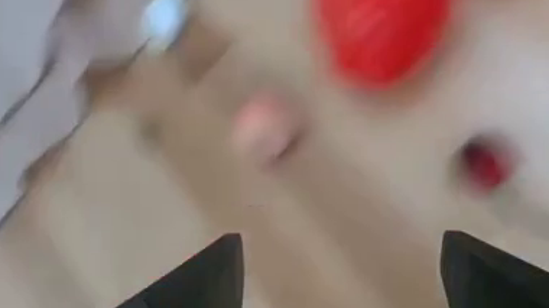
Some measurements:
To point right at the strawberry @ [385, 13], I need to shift 22 mm right and 48 mm up.
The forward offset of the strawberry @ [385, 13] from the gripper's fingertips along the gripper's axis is 91 mm.
